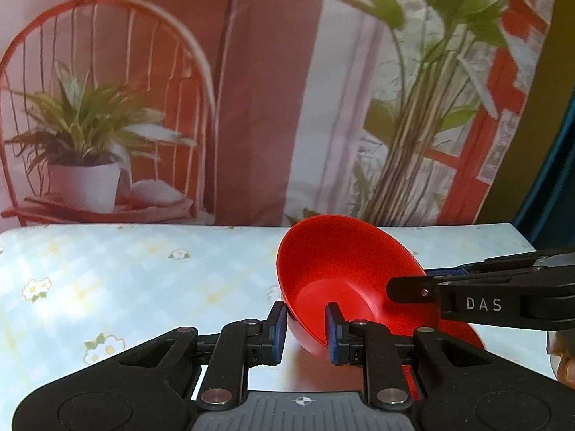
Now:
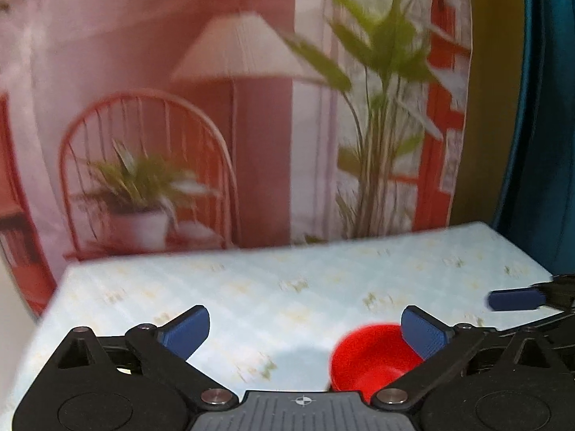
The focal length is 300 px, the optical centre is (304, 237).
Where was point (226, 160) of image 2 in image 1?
[208, 96]
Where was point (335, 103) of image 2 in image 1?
[378, 41]
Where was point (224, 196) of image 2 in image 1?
[200, 147]
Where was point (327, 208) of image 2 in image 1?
[340, 178]
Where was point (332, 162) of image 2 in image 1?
[358, 118]
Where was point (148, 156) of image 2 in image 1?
[99, 85]
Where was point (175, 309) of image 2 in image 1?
[113, 328]
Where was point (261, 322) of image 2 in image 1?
hidden
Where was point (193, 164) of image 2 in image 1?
[160, 99]
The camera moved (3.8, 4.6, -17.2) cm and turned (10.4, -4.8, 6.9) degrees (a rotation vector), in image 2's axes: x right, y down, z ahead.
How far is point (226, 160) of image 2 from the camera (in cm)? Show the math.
Match in image 1: (208, 96)
Lens distortion: too large to triangulate
Estimated depth: about 54.7 cm
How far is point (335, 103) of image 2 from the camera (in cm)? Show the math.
Match in image 1: (378, 41)
Lens distortion: too large to triangulate
Estimated depth: about 52.6 cm
